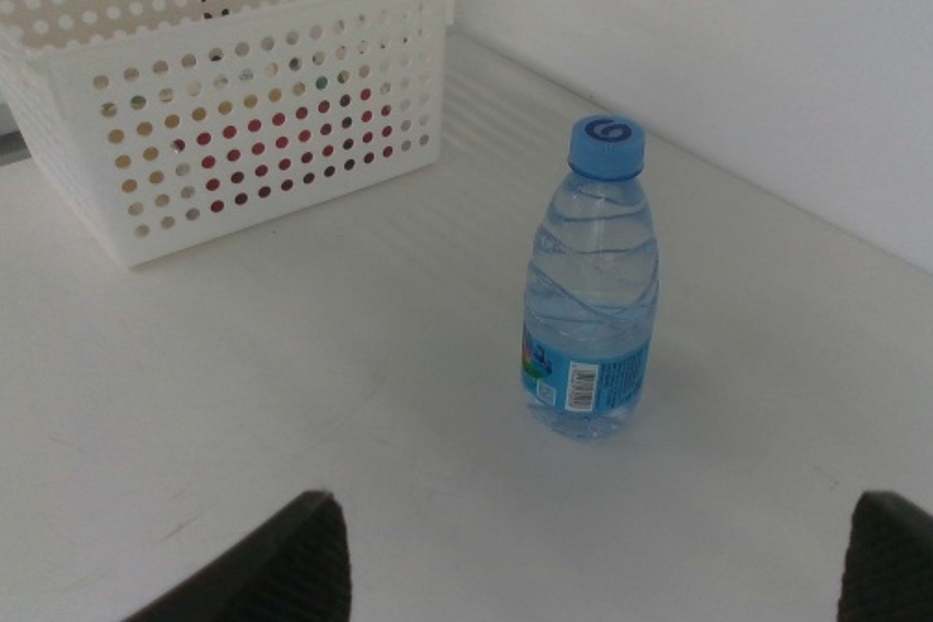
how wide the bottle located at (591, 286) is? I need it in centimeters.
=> 6.2 centimeters.
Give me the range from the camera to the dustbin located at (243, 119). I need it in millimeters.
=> 502 millimeters.
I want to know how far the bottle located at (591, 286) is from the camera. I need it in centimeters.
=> 37.0 centimeters.
